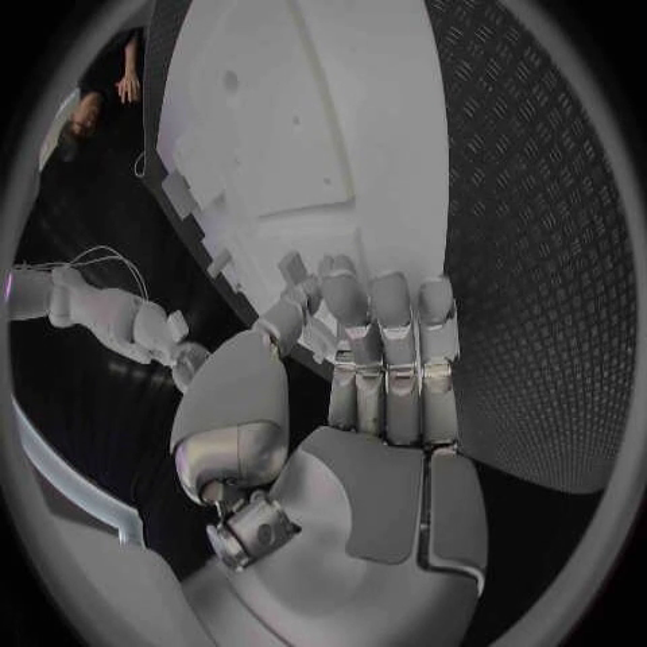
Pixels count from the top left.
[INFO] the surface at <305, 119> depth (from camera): 6.9 centimetres
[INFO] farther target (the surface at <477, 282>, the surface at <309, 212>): the surface at <309, 212>
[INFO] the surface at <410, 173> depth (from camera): 7.1 centimetres
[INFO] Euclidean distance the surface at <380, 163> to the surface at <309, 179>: 4.1 centimetres
